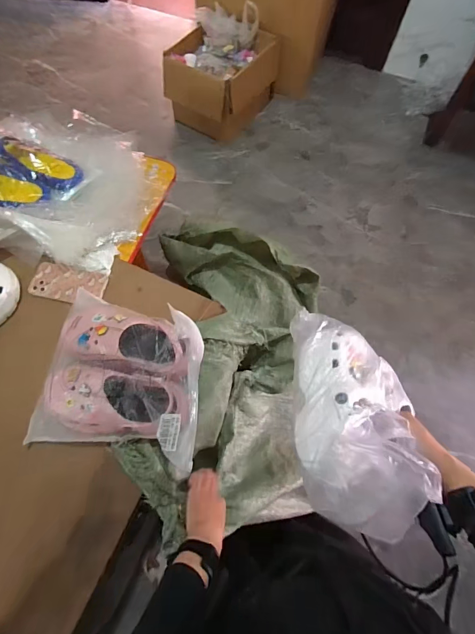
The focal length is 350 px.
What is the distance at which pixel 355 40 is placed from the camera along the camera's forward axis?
6.021ft

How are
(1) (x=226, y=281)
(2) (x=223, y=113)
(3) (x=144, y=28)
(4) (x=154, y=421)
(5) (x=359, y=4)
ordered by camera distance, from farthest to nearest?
(3) (x=144, y=28) > (5) (x=359, y=4) > (2) (x=223, y=113) > (1) (x=226, y=281) > (4) (x=154, y=421)

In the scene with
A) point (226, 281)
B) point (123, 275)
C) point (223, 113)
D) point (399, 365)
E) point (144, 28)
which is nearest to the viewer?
point (123, 275)

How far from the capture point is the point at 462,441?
128.4cm

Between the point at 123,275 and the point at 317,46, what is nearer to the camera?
the point at 123,275

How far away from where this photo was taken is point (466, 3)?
1496mm

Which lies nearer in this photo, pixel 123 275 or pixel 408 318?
pixel 123 275

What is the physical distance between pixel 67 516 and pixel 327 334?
53.5cm

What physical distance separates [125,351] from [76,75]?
6.961 feet

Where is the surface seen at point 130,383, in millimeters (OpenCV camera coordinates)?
(-171, 103, 557)

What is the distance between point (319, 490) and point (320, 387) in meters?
0.128

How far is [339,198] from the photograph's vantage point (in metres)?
1.601

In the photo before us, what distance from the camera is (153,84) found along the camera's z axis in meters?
1.954

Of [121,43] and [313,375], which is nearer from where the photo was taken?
[313,375]

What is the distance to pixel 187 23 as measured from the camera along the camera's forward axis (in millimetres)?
2013

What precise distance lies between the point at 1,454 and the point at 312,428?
22.28 inches

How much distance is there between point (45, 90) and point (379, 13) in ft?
6.051

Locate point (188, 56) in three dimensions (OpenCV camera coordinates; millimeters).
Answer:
(-227, -1199, 1524)

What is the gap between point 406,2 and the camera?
5.295ft

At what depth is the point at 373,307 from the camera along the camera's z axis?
1470 mm

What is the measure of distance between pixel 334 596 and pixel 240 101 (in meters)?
1.839

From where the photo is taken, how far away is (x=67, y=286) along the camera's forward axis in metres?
0.748

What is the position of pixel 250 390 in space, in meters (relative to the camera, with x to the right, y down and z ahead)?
(0.029, 0.168, 0.819)
